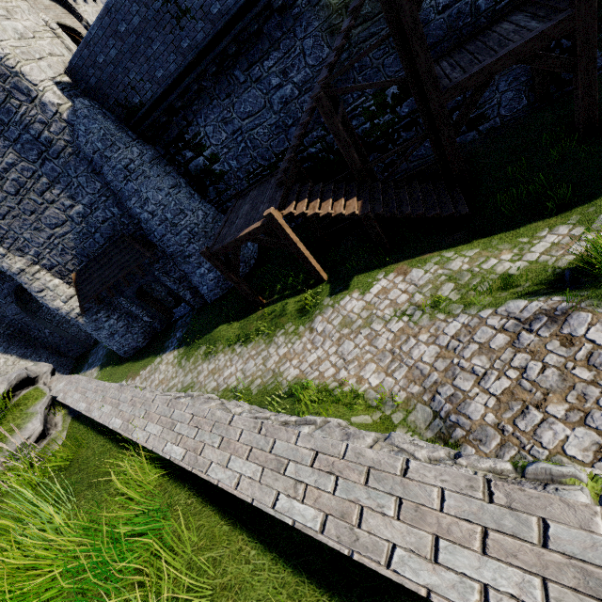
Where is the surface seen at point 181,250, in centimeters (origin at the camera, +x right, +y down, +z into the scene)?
(-556, -233, 1395)

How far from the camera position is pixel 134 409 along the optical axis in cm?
363

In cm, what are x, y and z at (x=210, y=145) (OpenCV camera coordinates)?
(-395, -677, 1309)

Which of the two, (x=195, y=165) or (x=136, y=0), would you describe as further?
(x=195, y=165)

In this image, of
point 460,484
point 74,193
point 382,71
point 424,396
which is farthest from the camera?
point 74,193

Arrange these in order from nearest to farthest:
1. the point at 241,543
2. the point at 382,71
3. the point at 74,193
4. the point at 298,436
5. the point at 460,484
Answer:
the point at 460,484 < the point at 298,436 < the point at 241,543 < the point at 382,71 < the point at 74,193

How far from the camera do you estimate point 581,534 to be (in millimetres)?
1096

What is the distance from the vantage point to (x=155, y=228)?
43.4ft

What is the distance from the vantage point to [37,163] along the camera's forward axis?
12.0 m

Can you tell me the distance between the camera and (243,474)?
212 cm

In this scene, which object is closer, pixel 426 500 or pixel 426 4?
pixel 426 500

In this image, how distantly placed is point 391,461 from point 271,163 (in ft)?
45.0

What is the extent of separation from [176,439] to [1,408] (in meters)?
5.46

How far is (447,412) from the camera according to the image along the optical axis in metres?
5.54

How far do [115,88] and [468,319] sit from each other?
1453cm

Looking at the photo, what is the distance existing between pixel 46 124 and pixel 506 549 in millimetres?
16058

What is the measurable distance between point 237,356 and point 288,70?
1054 centimetres

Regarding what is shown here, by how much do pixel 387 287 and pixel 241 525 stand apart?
714cm

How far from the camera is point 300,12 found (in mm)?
9578

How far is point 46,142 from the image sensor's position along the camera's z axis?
11500mm

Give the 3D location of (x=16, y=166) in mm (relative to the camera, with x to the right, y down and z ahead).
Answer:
(-11440, -5389, 12102)

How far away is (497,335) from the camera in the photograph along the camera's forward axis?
5.68m

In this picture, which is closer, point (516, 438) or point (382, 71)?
point (516, 438)
